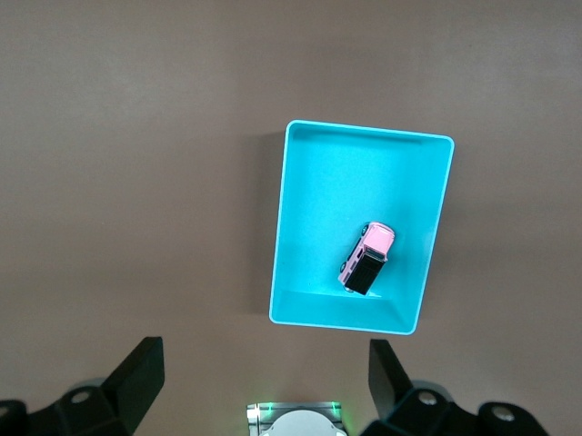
In camera coordinates, the jeep has a depth of 23.2 inches.
Aligning the TCP with the jeep requires a shift to the right.
